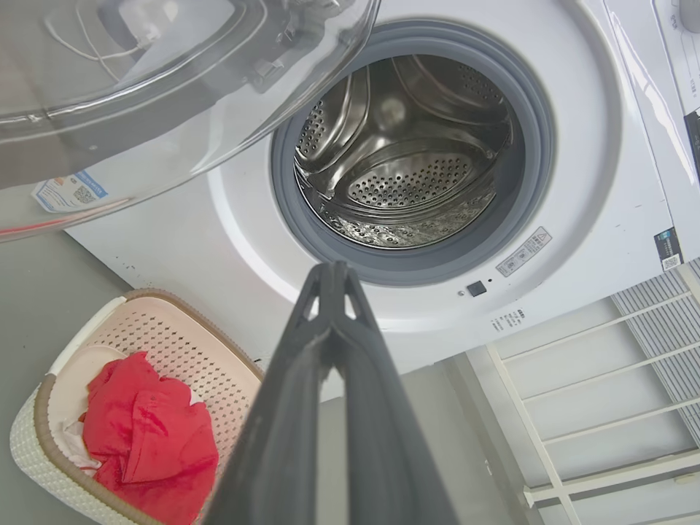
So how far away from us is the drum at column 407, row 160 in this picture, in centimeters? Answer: 81.3 centimeters, roughly.
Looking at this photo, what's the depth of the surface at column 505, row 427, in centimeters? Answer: 184.9 centimeters or so.
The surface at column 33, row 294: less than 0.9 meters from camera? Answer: Yes
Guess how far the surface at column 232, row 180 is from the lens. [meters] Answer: It's 0.464 meters away.
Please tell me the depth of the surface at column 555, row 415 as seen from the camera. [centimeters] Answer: 172.9 centimeters from the camera.
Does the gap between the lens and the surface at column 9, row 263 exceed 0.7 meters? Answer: No
